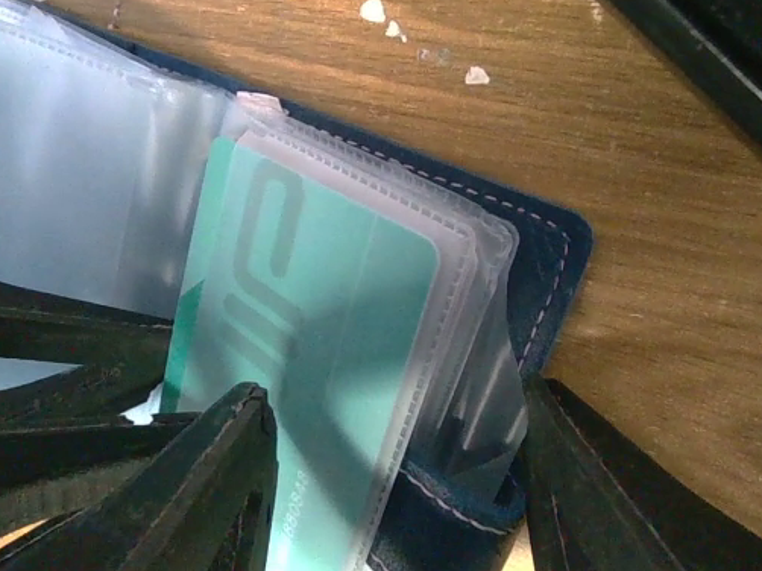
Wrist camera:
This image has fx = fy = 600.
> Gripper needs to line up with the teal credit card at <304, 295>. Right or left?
Left.
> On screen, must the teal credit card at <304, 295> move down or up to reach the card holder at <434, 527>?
Down.
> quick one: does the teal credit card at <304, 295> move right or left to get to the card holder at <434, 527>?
Right.
